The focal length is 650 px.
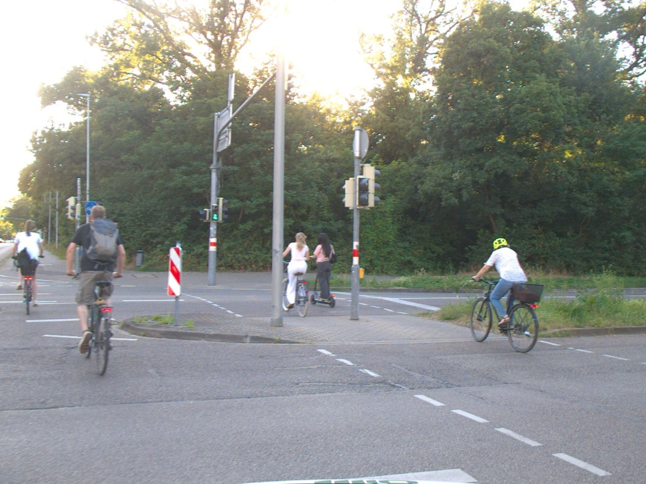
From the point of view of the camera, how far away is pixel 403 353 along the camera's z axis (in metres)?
9.36

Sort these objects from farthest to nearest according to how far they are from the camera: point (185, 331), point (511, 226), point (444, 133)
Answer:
point (511, 226) > point (444, 133) > point (185, 331)

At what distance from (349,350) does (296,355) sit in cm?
94

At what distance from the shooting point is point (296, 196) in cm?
3107

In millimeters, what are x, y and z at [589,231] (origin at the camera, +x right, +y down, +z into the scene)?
(13812, -536, 33637)

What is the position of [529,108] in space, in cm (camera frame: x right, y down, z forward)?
(872, -539, 2740)

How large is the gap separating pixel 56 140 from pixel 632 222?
3193cm

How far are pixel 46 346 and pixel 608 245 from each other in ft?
101

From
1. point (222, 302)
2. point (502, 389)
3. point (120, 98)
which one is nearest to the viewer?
point (502, 389)

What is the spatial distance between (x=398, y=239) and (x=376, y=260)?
4482 mm

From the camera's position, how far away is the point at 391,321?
513 inches

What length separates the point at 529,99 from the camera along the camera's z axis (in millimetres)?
27350

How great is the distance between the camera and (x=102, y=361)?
24.6ft

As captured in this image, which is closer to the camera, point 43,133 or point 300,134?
point 300,134

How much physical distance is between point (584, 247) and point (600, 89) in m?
7.50

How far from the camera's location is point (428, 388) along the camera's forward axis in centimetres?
724

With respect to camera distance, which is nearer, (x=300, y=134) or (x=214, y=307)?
(x=214, y=307)

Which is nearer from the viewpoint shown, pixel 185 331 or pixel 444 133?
pixel 185 331

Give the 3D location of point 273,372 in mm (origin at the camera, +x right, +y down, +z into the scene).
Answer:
(-588, 1482, 7766)

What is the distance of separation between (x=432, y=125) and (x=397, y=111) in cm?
1084

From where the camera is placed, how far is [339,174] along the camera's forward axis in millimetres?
34125

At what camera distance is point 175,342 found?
32.1ft

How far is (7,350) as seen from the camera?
885 centimetres
